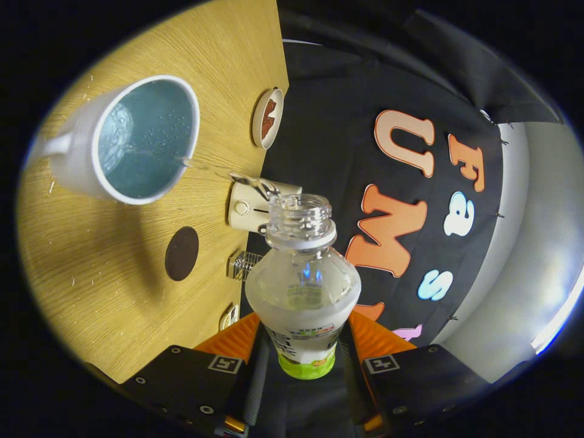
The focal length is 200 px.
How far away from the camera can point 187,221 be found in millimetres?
289

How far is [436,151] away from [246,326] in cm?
99.8

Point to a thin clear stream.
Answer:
(210, 169)

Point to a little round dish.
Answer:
(267, 118)

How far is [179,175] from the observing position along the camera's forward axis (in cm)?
11.1

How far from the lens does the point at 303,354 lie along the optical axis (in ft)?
0.34

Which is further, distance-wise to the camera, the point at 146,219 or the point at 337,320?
the point at 146,219

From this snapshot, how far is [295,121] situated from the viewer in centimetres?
70.6

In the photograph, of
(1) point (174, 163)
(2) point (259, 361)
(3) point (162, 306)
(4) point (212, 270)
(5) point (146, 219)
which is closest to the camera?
(2) point (259, 361)

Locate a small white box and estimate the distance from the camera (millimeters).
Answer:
[252, 207], 422 millimeters

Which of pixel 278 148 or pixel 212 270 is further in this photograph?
pixel 278 148

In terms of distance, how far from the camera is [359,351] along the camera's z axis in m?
0.07

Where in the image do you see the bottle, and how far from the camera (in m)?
(305, 286), 0.085 m

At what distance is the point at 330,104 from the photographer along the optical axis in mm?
694

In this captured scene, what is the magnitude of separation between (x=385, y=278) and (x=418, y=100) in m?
1.01

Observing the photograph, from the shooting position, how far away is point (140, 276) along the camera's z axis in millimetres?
180

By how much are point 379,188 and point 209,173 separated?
616mm

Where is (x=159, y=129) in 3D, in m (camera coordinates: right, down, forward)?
(-0.096, -0.074, 0.105)

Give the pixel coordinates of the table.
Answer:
(112, 305)

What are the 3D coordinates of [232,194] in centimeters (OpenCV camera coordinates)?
(-13.1, -6.1, 42.6)

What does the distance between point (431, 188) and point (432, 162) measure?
14.5 cm

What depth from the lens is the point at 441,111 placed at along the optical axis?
2.174 ft

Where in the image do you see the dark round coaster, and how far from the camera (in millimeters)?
(182, 252), 284 millimeters
